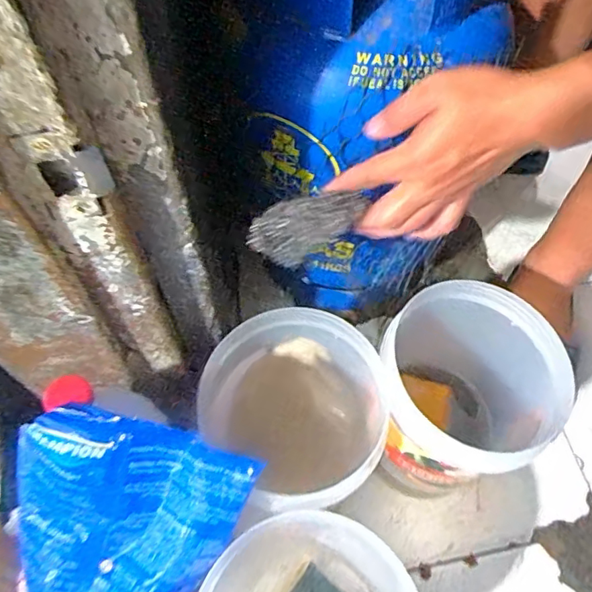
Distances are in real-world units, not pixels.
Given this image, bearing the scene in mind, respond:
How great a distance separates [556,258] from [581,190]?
89 mm

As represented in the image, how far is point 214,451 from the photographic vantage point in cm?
38.8

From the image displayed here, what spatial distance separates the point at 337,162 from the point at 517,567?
472 millimetres

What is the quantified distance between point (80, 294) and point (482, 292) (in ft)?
1.150

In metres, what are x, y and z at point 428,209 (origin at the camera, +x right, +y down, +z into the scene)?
(0.103, -0.068, 0.399)

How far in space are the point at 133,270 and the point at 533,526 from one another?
1.704ft

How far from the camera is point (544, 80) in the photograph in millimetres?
323

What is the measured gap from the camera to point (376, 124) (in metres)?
0.386

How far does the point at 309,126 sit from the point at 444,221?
0.463 ft

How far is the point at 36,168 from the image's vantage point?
0.292 m

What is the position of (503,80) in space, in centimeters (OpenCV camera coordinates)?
(14.0, -14.5, 33.4)

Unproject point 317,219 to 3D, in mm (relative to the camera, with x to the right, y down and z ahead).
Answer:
(16, -59, 386)

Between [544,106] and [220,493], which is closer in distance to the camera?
[544,106]

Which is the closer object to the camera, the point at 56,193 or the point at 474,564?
the point at 56,193

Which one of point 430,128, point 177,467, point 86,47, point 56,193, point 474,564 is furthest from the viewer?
point 474,564

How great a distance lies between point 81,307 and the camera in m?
0.401

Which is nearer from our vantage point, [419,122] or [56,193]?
[56,193]

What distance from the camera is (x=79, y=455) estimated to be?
38.4cm

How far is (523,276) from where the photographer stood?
0.709m

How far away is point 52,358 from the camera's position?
18.20 inches

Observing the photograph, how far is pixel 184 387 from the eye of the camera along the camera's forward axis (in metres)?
0.582

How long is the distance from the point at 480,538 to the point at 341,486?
26.7 cm

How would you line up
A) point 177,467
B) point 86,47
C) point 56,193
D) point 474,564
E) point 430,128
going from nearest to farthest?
point 86,47, point 56,193, point 430,128, point 177,467, point 474,564
